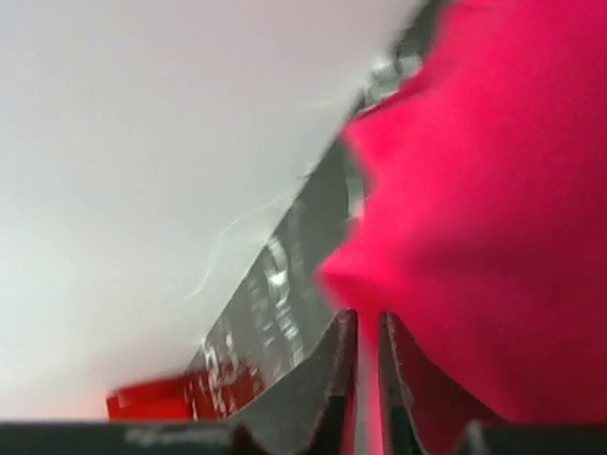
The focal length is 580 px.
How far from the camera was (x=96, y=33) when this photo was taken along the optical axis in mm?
159

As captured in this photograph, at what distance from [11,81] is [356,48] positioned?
10.0 cm

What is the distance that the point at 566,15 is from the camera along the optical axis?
0.111m

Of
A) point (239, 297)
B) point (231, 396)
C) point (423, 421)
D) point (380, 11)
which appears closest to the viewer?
point (423, 421)

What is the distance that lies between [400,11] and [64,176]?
0.131 m

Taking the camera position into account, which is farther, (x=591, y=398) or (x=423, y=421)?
(x=591, y=398)

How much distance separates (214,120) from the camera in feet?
0.686

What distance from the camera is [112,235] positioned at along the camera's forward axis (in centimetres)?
27.5

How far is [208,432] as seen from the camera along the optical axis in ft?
0.124

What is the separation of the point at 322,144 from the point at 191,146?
0.053 m

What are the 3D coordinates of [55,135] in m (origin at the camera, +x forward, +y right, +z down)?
(0.195, -0.078, -0.029)

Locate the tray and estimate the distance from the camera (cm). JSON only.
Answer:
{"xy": [154, 399], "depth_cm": 62.0}

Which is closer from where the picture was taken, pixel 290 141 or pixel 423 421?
pixel 423 421

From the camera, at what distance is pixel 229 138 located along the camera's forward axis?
222 mm

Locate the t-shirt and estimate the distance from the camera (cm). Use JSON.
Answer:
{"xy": [604, 167], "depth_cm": 10.7}

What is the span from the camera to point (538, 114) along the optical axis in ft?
0.390

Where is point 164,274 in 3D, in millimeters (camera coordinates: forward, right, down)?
(339, -78, 27)

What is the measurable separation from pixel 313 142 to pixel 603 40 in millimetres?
145

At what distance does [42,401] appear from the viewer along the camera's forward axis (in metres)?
0.573
